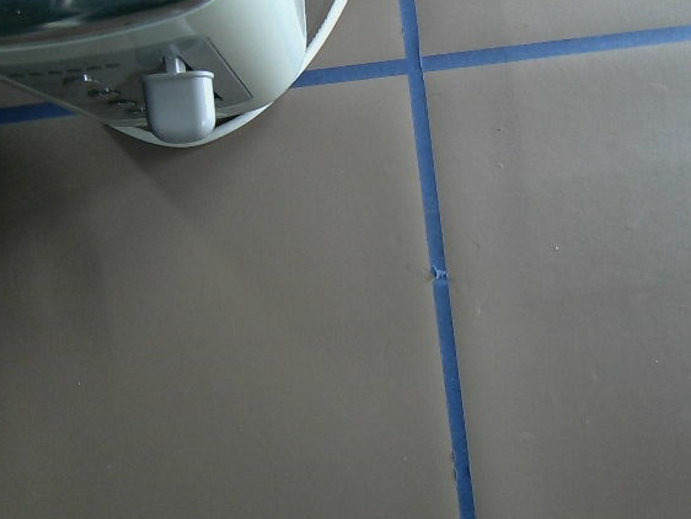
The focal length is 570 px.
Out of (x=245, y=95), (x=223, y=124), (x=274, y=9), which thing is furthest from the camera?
(x=223, y=124)

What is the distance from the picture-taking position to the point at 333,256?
0.36 metres

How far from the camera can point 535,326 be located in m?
0.36

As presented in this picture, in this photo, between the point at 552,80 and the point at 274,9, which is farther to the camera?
the point at 552,80

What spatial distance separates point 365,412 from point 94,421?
0.563 ft

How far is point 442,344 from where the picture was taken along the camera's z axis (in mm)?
363

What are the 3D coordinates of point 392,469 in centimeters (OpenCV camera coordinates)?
(3.0, 13.4, 36.6)

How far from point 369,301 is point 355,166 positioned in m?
0.09

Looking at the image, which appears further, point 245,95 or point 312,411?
point 312,411

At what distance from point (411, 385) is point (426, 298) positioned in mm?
56

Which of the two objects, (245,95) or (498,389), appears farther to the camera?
(498,389)

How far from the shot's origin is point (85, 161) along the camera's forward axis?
36.0 centimetres

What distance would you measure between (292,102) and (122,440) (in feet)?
0.78

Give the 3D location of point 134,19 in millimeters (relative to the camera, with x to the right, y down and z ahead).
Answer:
(-68, -78, 185)

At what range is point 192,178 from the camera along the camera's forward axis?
0.36 m

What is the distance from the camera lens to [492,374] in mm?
363

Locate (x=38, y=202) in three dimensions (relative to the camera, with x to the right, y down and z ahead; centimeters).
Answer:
(-19.1, -3.6, 36.1)

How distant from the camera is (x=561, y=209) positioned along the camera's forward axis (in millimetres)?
358

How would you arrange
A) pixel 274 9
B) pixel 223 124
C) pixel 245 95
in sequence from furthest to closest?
pixel 223 124
pixel 245 95
pixel 274 9

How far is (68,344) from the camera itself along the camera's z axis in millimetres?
365

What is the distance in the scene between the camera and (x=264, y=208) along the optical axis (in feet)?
1.18

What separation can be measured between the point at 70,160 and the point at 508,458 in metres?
0.33

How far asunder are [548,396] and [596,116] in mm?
181
